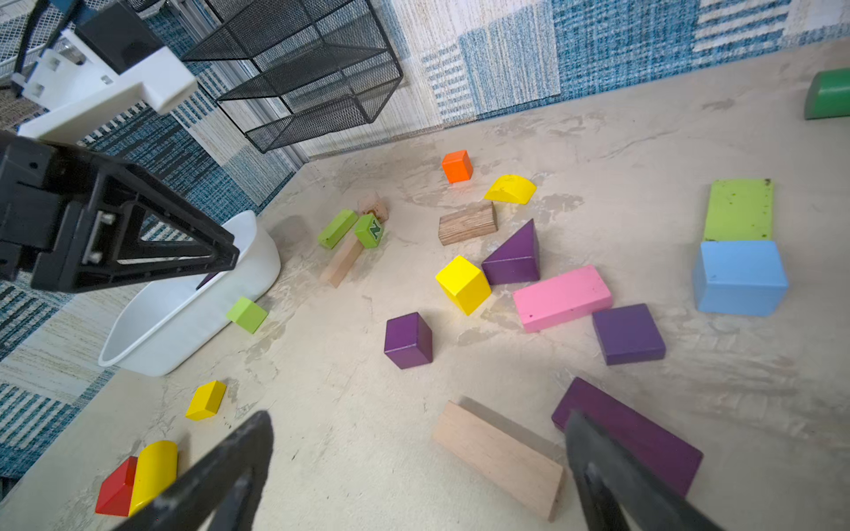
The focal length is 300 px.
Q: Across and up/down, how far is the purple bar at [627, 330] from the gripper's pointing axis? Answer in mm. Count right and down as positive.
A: [125, 28]
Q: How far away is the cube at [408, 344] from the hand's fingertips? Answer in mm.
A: 133
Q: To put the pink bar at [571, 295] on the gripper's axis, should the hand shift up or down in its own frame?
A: down
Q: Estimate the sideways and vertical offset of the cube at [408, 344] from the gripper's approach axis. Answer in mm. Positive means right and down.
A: [-10, 65]
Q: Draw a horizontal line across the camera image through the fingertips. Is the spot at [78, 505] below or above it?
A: below
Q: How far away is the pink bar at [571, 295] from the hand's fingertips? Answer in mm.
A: 160
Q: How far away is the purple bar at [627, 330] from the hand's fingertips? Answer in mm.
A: 153
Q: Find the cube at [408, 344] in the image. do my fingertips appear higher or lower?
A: lower
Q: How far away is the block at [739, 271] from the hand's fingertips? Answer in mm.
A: 190
